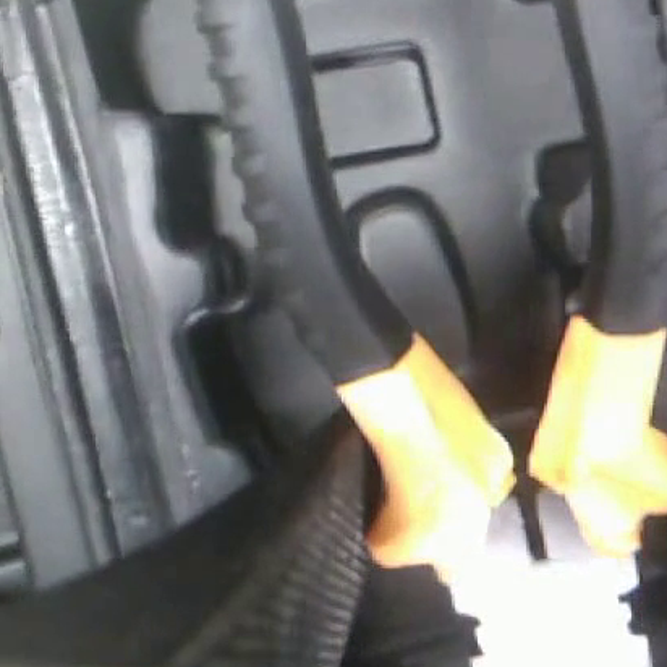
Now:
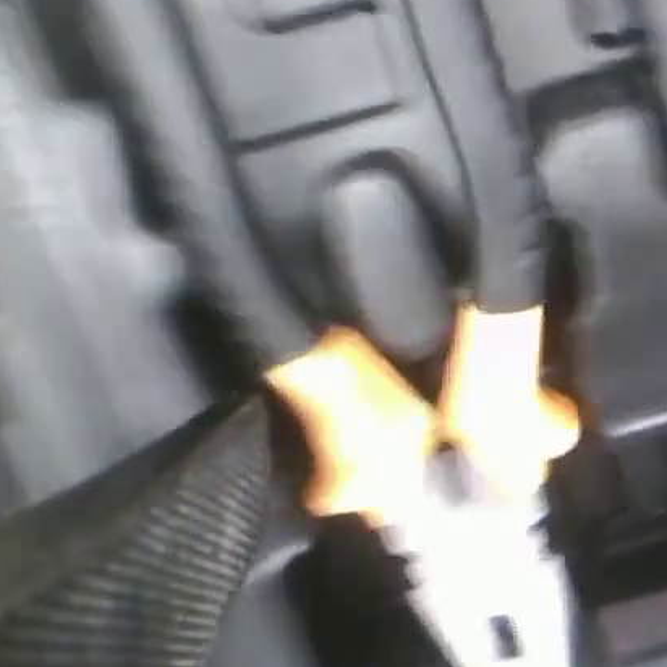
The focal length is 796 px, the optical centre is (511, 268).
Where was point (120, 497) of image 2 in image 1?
on the gripper
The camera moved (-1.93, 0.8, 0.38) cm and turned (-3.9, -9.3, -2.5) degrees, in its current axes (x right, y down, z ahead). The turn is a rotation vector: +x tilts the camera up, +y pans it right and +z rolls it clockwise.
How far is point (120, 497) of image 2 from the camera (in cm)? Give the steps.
Same point in image 1: it moves with the camera, so can't triangulate
Depth ≈ 8.3 cm
